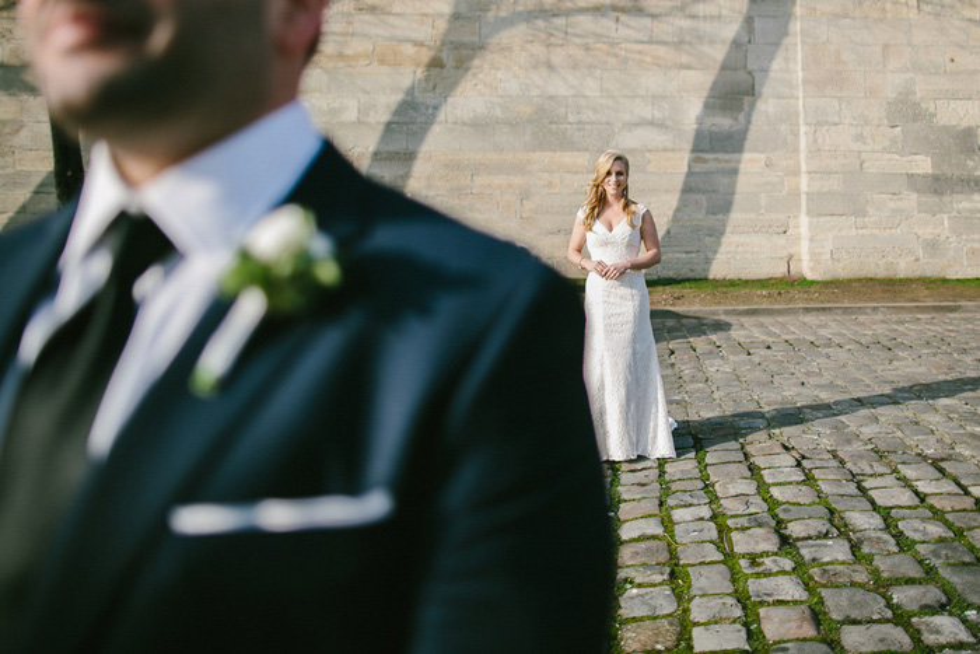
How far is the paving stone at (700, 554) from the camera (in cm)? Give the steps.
Opposite edges: (678, 559), (722, 553)
Real size ~ 21.7 cm
Size in the image = sqrt((722 - 678)**2 + (559 - 553)**2) = 44 px
Focal length ~ 770 px
Depth = focal length * real size / size in the image = 770 * 21.7 / 44 = 379.8 cm
